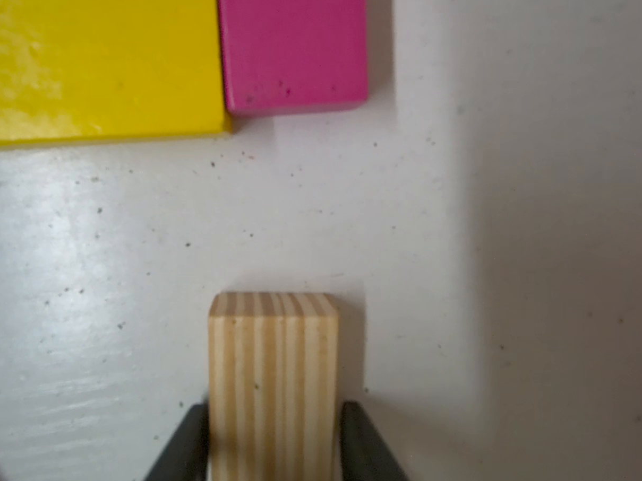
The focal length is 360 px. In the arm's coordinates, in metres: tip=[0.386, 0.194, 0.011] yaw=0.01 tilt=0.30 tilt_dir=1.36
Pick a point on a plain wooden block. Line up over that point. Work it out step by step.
Plain wooden block: at (275, 378)
Where the gripper would land: (273, 426)
Error right in the picture ≈ -0.001 m
Error up in the picture ≈ 0.020 m
Picture right, in the arm's axes = (cos(yaw), sin(yaw)) = (cos(0.01), sin(0.01)) = (1.000, 0.010)
Picture up, in the arm's axes = (-sin(yaw), cos(yaw)) = (-0.010, 1.000)
Move = error right × picture right + error up × picture up = -0.001 × (1.000, 0.010) + 0.020 × (-0.010, 1.000) = (-0.001, 0.020) m
Target = tip + move = (0.386, 0.194) + (-0.001, 0.020) = (0.385, 0.214) m
Length of the move = √((-0.001)² + 0.020²) = 0.02002 m
Lined up before moving (within 0.02 m)? 0.02002 ≥ 0.02, so no
